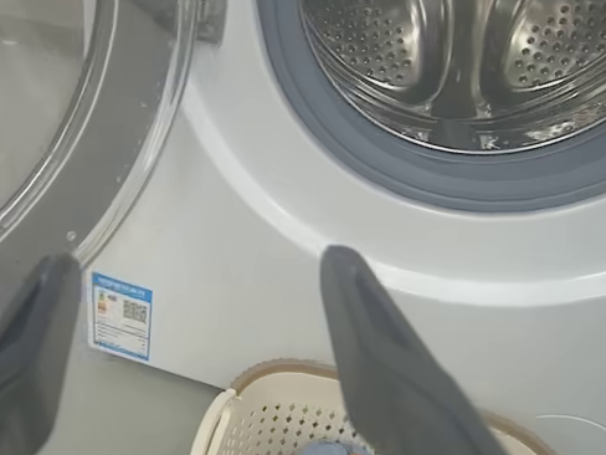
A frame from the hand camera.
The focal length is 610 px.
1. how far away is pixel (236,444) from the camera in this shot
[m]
0.528 m
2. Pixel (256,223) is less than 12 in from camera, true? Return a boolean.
False
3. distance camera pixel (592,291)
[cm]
49.7 cm
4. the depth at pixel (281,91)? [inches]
17.9 in
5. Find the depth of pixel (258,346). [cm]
59.0 cm
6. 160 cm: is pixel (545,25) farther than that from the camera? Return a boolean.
False
